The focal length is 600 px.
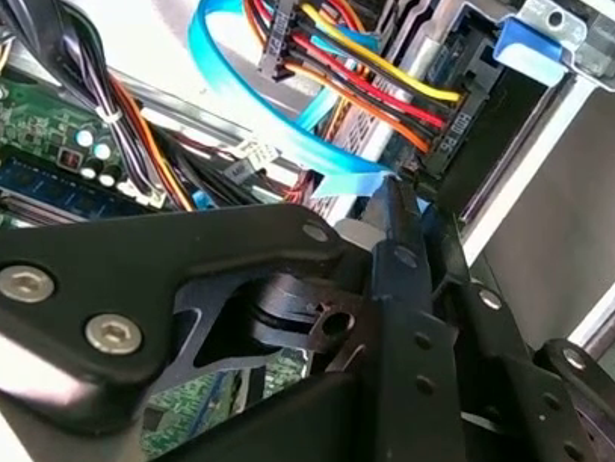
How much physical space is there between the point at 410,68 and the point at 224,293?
0.090 metres

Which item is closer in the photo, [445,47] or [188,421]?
[445,47]

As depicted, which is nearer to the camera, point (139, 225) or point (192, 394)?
point (139, 225)

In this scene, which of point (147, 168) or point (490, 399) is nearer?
point (490, 399)

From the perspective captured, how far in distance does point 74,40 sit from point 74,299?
0.176 m

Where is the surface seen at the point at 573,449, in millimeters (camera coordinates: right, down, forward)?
(37, 31, 80)

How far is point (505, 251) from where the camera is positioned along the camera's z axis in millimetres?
279

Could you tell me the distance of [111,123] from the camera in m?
0.244

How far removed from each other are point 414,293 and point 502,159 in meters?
0.071

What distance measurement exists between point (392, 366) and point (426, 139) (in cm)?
8.3

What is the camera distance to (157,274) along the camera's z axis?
0.280 ft

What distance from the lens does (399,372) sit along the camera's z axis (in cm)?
8.1

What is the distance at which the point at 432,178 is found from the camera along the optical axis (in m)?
0.162

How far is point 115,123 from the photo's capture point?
24.3cm

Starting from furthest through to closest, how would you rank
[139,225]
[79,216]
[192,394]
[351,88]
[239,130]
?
1. [192,394]
2. [239,130]
3. [79,216]
4. [351,88]
5. [139,225]

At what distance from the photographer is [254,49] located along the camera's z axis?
30.0 centimetres

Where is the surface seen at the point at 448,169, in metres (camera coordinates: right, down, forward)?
(0.038, -0.017, 0.162)

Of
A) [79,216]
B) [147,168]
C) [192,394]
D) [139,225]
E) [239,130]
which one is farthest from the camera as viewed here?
[192,394]

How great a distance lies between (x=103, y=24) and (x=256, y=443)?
0.273 metres

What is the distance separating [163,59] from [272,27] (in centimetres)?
16.6

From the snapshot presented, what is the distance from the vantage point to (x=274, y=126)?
6.08 inches

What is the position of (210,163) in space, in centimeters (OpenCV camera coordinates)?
(-4.2, -2.9, 26.8)

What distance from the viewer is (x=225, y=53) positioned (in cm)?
30.0
